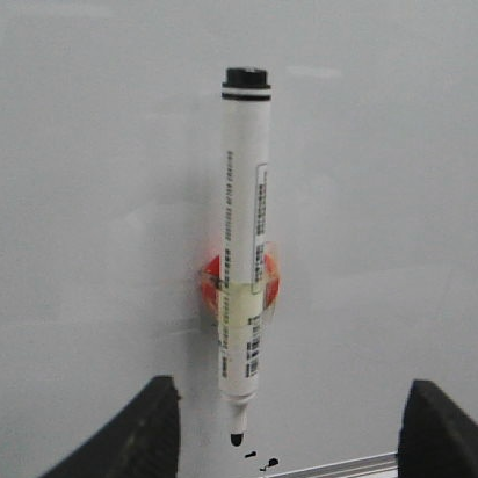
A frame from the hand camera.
Which do the jaws come closer to, the white marker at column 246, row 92 or the whiteboard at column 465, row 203? Answer in JSON.
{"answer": "white marker"}
